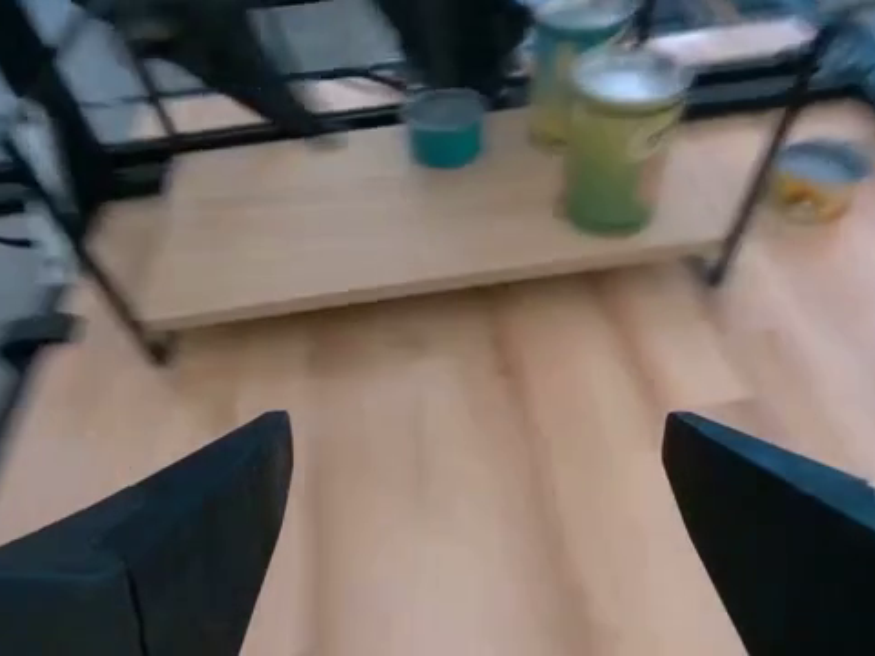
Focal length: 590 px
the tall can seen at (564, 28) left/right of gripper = right
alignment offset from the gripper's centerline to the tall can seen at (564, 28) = right by 7.9 cm; up by 10.9 cm
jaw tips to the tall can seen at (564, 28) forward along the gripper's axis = 35.4 cm
